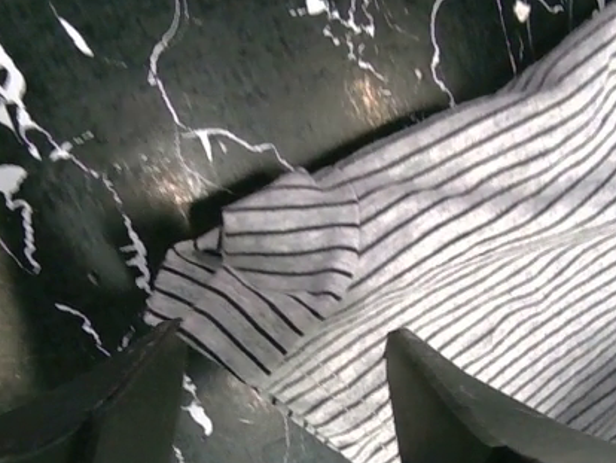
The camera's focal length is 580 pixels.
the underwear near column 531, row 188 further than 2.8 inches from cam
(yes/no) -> Yes.
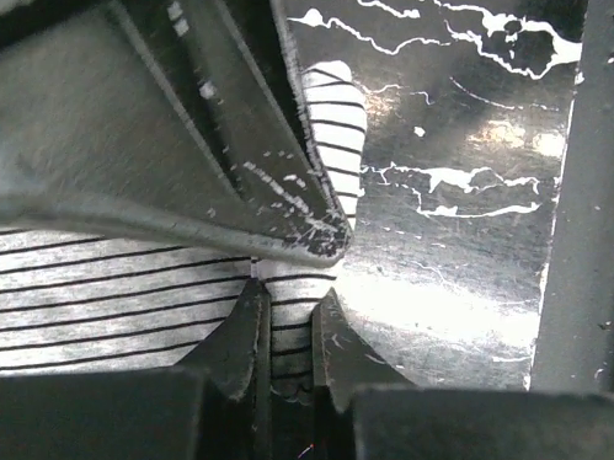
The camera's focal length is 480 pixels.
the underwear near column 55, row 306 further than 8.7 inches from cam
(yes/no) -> No.
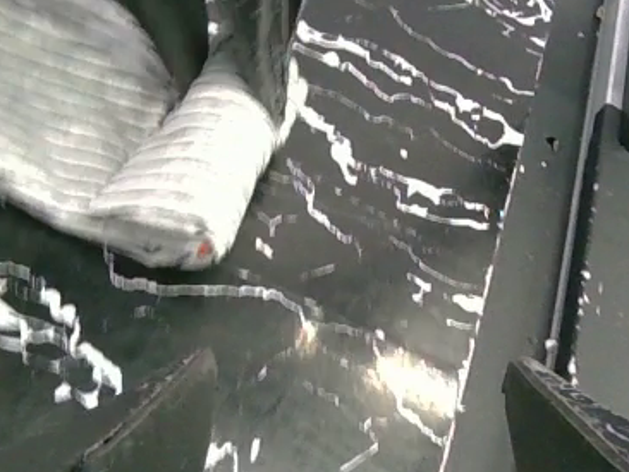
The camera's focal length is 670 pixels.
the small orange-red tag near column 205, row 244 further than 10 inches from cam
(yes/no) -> No.
